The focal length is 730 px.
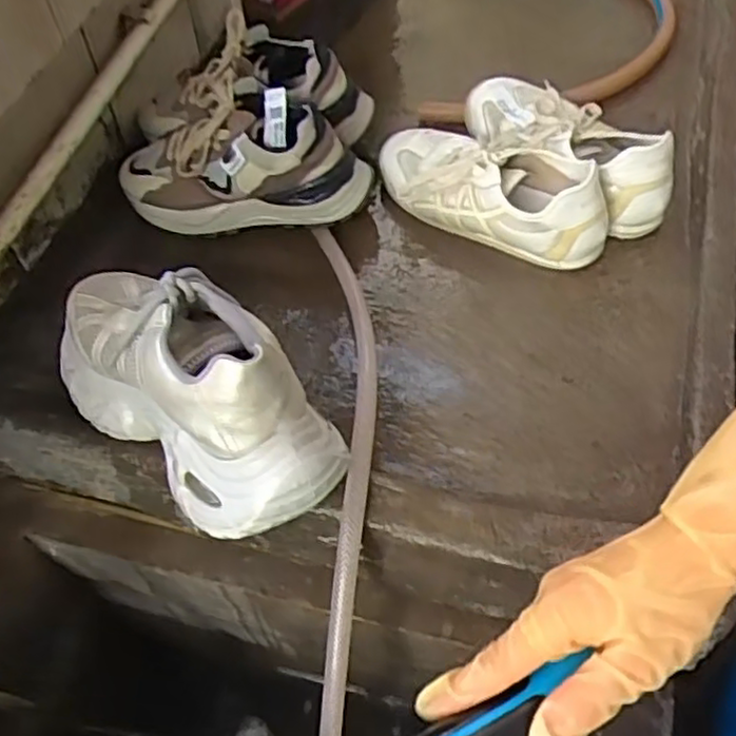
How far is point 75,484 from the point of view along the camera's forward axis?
0.605m

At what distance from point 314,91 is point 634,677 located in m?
0.584

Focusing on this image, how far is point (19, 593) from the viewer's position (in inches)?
25.94

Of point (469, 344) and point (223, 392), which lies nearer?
point (223, 392)

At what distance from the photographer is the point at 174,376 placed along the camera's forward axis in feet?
1.471

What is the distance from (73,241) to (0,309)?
118mm

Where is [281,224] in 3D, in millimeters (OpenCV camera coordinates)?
(-84, -138, 705)

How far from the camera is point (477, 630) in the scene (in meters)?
0.573

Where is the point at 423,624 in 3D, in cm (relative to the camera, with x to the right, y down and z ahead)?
(4.4, 20.6, 58.7)

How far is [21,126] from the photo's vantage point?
648 mm

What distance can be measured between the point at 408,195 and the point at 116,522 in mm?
400

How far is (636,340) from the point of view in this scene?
0.605m

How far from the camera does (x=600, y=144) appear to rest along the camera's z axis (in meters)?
0.701

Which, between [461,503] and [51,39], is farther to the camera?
[51,39]

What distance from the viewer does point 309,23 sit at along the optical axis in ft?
3.313

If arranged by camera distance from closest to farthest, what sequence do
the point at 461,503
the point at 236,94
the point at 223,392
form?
the point at 223,392, the point at 461,503, the point at 236,94

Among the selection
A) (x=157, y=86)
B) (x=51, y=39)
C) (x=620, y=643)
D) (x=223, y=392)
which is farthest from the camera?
(x=157, y=86)

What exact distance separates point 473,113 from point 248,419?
466 mm

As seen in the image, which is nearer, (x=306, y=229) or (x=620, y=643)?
(x=620, y=643)

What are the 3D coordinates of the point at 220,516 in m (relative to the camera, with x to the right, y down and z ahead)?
(-0.095, 0.095, 0.471)

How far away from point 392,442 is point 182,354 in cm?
16.8

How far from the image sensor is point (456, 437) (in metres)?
0.558

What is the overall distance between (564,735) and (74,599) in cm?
55.8
